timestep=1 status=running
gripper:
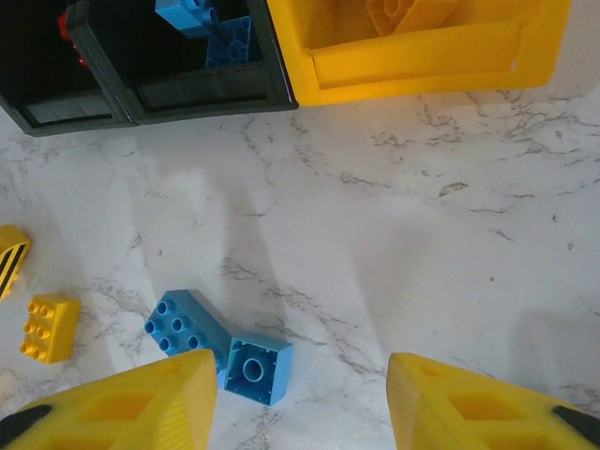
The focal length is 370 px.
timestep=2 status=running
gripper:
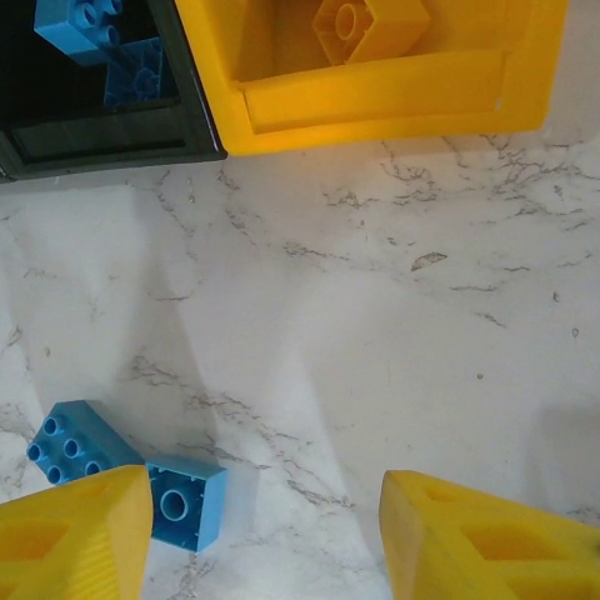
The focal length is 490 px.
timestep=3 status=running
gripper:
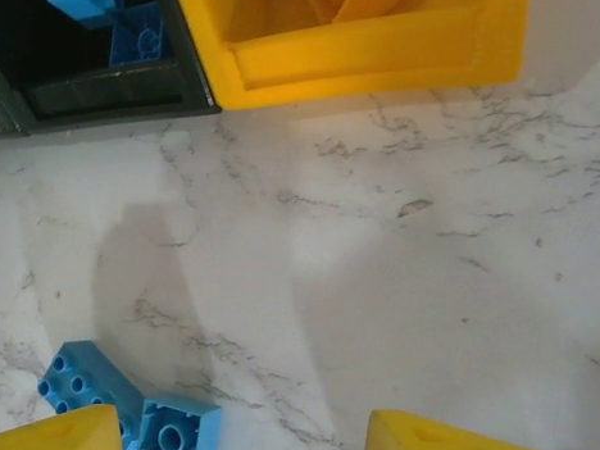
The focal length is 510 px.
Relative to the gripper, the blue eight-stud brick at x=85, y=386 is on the left.
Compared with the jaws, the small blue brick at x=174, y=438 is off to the left.
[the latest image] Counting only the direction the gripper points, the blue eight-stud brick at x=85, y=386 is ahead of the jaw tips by 12.4 centimeters.
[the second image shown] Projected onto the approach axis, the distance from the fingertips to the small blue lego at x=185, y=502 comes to 8.2 centimeters.
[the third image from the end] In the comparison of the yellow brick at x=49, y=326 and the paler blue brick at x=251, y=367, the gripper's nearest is the paler blue brick.
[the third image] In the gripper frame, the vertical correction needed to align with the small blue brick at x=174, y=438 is 10.7 centimeters down.
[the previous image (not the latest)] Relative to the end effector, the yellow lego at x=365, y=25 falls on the right.
